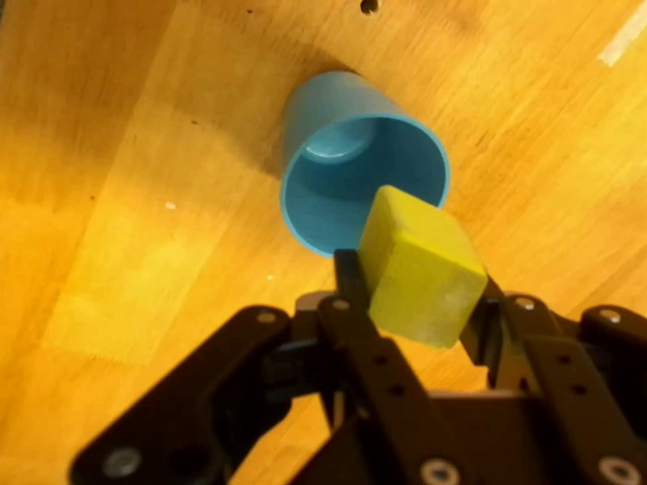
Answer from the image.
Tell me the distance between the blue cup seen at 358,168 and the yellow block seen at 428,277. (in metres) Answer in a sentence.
A string stretched from the blue cup seen at 358,168 to the yellow block seen at 428,277 would measure 0.141 m.
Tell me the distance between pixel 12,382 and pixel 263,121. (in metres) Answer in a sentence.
A string stretched from pixel 12,382 to pixel 263,121 would measure 0.277 m.
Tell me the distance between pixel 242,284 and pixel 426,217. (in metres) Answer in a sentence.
A string stretched from pixel 242,284 to pixel 426,217 would measure 0.210 m.
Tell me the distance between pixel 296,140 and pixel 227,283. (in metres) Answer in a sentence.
A string stretched from pixel 296,140 to pixel 227,283 would measure 0.166 m.
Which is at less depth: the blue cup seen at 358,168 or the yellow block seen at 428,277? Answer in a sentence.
Of the blue cup seen at 358,168 and the yellow block seen at 428,277, the camera is closer to the yellow block.
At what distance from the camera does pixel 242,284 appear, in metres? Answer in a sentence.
Seen from the camera, pixel 242,284 lies at a depth of 0.342 m.
